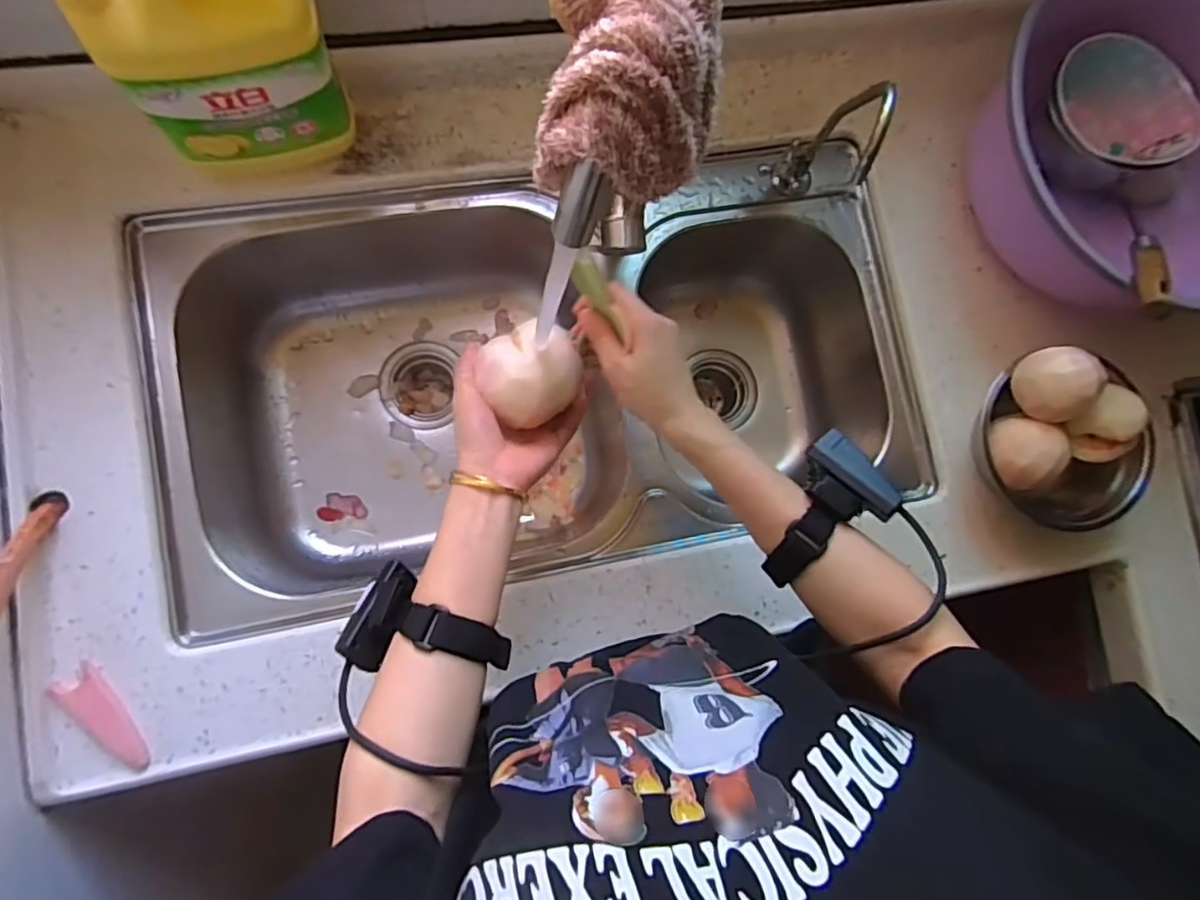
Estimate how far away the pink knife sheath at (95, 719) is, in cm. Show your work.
Endpoints: (56, 681), (145, 770)
Real size: about 10.3 cm
Apparent size = sqrt((145 - 56)^2 + (770 - 681)^2) = 126 px
Focal length: about 640 px
Depth = focal length * real size / apparent size = 640 * 10.3 / 126 = 52.3 cm
